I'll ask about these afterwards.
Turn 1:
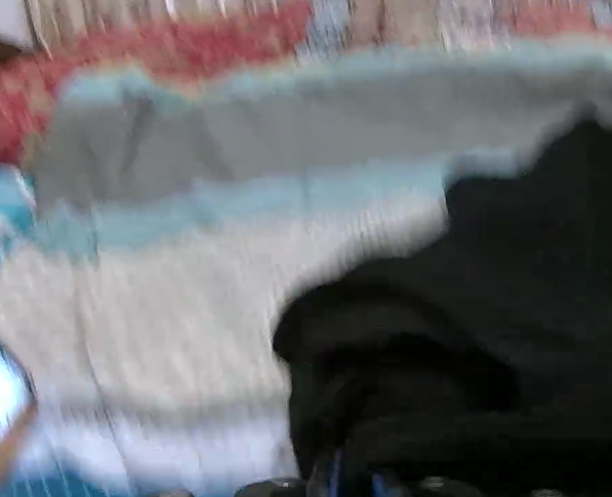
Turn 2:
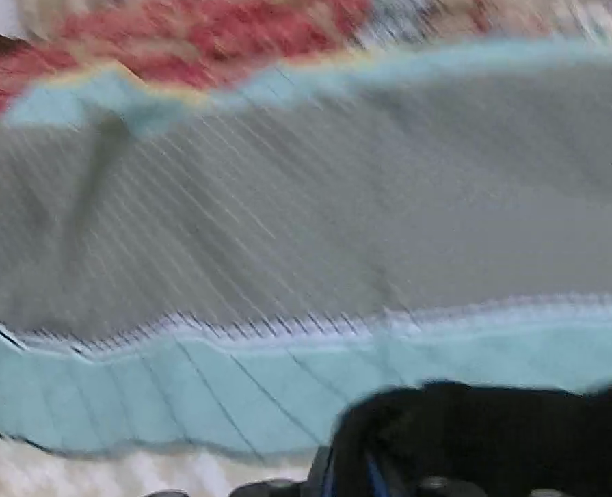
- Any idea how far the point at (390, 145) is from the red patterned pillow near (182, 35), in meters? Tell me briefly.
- About 0.466 m apart.
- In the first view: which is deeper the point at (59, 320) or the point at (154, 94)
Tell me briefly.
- I think the point at (154, 94).
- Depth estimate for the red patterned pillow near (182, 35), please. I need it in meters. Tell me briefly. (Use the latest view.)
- I'd say 0.693 m.
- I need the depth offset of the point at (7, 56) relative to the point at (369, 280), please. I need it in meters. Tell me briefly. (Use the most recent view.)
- Looks like 0.373 m.
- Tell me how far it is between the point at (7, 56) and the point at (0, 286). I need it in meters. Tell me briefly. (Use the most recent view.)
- I'd say 0.497 m.
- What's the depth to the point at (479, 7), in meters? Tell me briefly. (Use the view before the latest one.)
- Close to 0.996 m.
